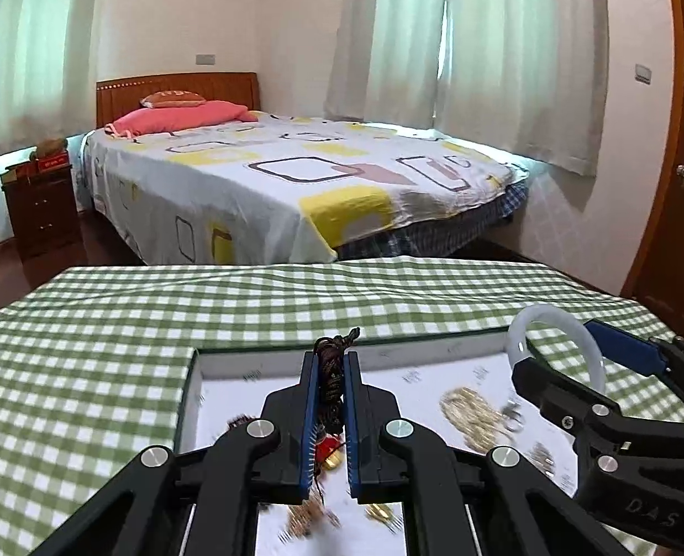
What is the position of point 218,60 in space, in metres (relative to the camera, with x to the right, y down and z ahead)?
(-0.967, -1.733, 2.180)

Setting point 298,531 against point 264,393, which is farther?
point 264,393

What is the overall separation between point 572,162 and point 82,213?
293.7 centimetres

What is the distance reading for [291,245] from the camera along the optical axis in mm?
538

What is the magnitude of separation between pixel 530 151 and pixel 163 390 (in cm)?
171.9

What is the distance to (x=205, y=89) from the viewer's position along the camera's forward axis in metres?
2.171

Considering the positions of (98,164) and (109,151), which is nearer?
(109,151)

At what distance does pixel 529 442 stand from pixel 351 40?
2.203 m

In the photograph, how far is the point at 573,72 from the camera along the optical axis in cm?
107.2

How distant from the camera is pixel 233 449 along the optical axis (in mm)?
70

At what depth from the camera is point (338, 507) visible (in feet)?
0.646

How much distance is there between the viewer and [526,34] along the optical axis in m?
1.129

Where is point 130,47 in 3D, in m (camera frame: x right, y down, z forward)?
(-1.445, -1.595, 1.603)

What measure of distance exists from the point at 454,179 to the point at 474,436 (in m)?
0.977

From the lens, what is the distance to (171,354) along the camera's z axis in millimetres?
311

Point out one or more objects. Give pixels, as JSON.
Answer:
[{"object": "dark braided cord", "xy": [331, 380]}]

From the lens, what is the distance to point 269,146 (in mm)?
1018

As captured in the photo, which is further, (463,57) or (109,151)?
(463,57)
